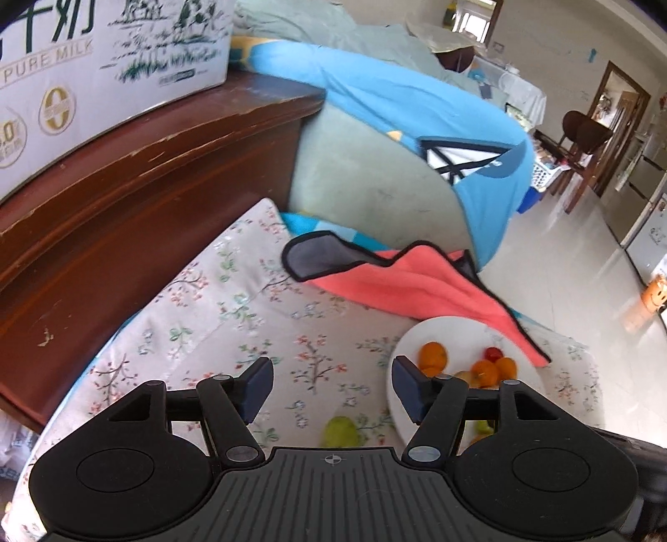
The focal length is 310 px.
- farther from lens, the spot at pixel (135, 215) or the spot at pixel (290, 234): spot at pixel (290, 234)
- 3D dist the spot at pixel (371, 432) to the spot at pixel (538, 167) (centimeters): 171.0
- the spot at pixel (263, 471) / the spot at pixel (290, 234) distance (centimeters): 37.1
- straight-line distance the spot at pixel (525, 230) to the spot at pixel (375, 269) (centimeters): 149.3
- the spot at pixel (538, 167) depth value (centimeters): 132.8
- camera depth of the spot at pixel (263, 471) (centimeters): 5.4
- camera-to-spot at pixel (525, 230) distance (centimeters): 142.8
